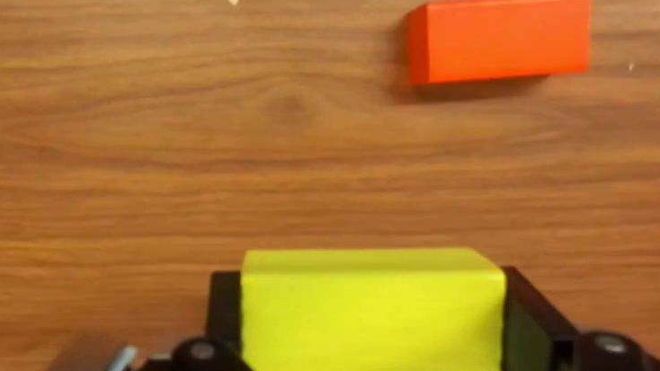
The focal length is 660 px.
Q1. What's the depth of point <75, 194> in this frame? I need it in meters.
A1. 0.267 m.

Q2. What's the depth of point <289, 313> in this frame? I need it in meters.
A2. 0.154 m.

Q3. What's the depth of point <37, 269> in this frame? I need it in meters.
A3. 0.269 m.

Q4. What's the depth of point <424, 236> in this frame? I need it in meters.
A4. 0.287 m.

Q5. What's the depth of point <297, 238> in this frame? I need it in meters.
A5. 0.280 m.

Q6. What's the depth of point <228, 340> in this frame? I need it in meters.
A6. 0.123 m.

